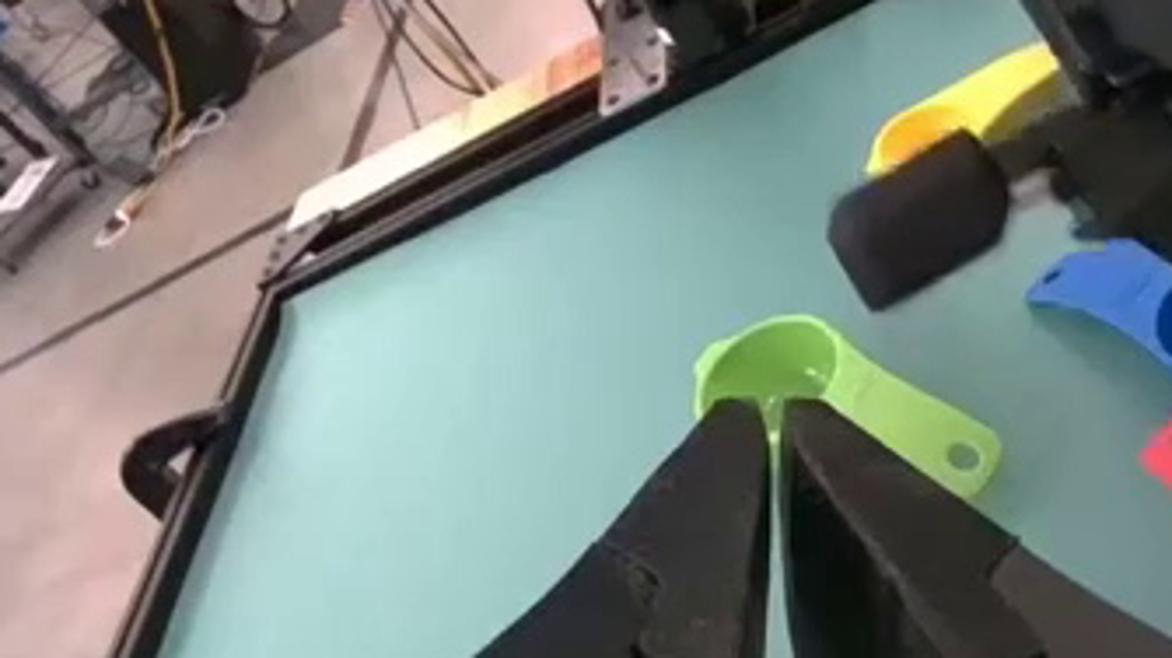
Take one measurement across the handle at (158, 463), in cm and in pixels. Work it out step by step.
True span ~ 6.6 cm
Endpoints: (135, 498), (191, 414)
Apparent span = sqrt((191 - 135)**2 + (498 - 414)**2) = 101 px
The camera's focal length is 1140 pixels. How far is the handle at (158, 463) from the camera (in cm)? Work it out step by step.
Depth = focal length * true span / apparent span = 1140 * 6.6 / 101 = 74.5 cm
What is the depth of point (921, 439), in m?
0.409
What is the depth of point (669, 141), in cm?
71.1
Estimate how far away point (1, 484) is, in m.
2.914
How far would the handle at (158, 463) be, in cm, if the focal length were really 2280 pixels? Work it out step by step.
Depth = focal length * true span / apparent span = 2280 * 6.6 / 101 = 149.0 cm
